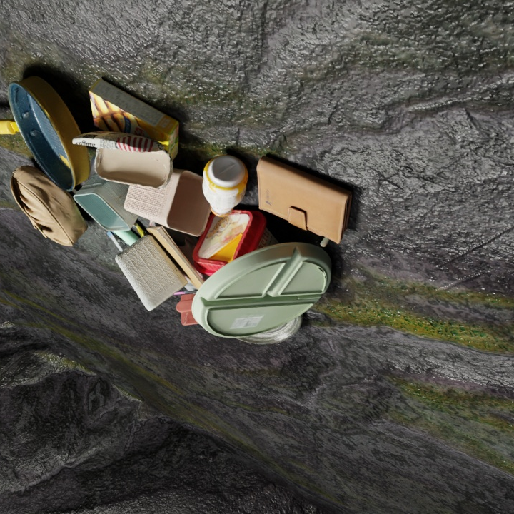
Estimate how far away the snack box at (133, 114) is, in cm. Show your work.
Edges: (89, 95), (178, 145)
Actual size ≈ 15.3 cm
Apparent size = √((178 - 89)² + (145 - 95)²) = 102 px
Focal length ≈ 660 px
Distance from the camera = focal length × actual size / apparent size = 660 × 15.3 / 102 = 99.0 cm
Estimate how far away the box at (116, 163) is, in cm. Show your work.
Edges: (71, 142), (168, 154)
Actual size ≈ 14.4 cm
Apparent size = √((168 - 71)² + (154 - 142)²) = 98 px
Distance from the camera = focal length × actual size / apparent size = 660 × 14.4 / 98 = 97.0 cm
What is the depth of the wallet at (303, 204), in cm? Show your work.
Edges: (257, 180), (348, 218)
Actual size ≈ 13.5 cm
Apparent size = √((348 - 257)² + (218 - 180)²) = 99 px
Distance from the camera = focal length × actual size / apparent size = 660 × 13.5 / 99 = 90.0 cm
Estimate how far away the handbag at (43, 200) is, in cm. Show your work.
Edges: (11, 174), (81, 236)
Actual size ≈ 19.8 cm
Apparent size = √((81 - 11)² + (236 - 174)²) = 94 px
Distance from the camera = focal length × actual size / apparent size = 660 × 19.8 / 94 = 139.0 cm
